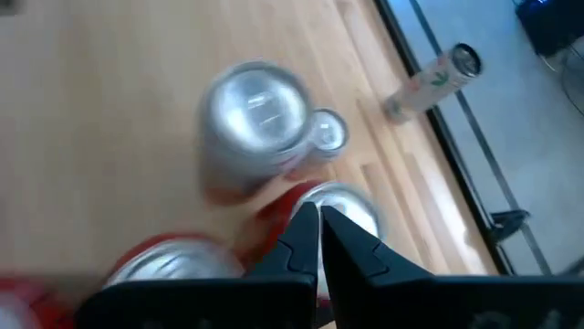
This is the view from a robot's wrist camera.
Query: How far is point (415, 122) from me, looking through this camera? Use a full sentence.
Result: The distance from the camera to point (415, 122) is 21.7 inches.
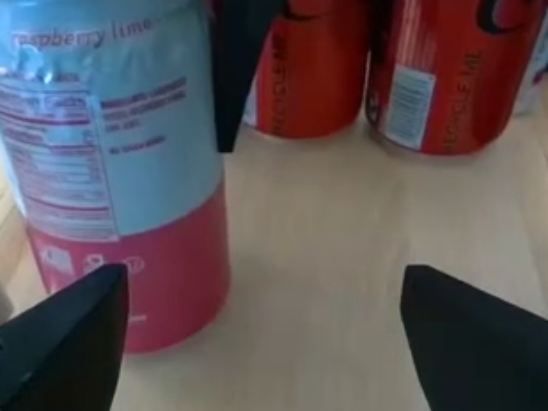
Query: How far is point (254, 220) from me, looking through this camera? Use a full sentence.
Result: The distance from the camera to point (254, 220) is 9.7 inches.
